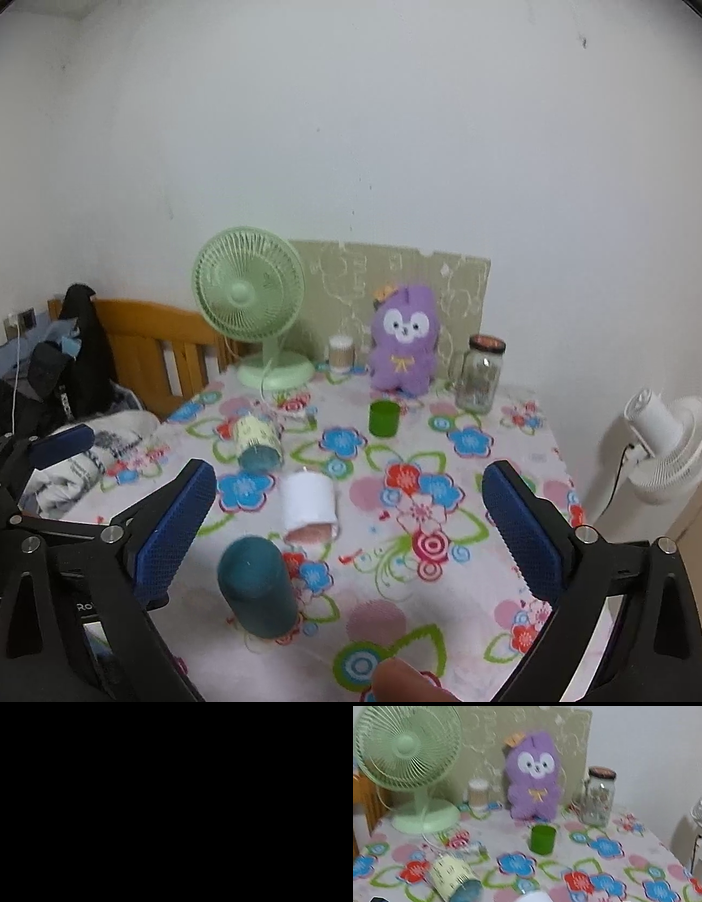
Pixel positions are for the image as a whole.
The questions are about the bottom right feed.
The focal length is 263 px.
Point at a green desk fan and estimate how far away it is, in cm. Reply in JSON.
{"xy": [408, 753], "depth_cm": 45.2}
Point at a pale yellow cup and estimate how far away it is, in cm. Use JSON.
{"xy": [455, 879], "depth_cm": 36.0}
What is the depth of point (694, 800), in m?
0.807
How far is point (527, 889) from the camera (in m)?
0.432
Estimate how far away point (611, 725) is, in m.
0.672
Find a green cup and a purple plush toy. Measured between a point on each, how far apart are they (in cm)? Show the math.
Green cup: pixel (543, 839), depth ≈ 51.0 cm
Purple plush toy: pixel (534, 777), depth ≈ 62.6 cm
Difference in the image plane ≈ 14.5 cm
Depth difference = 62.6 − 51.0 = 11.6 cm
Total distance = √(difference in the image plane² + depth difference²) = √(14.5² + 11.6²) = 18.6 cm
